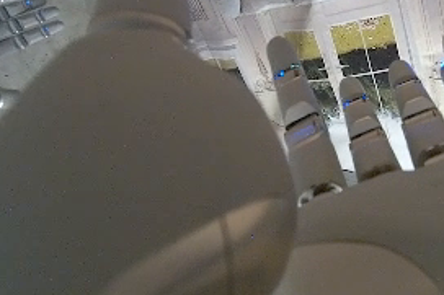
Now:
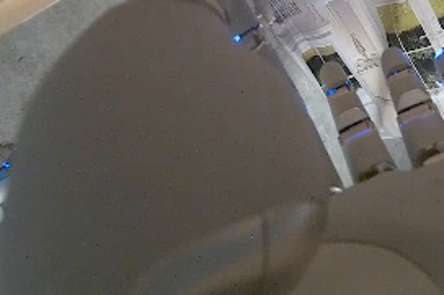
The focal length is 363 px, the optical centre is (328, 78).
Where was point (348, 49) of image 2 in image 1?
[250, 67]
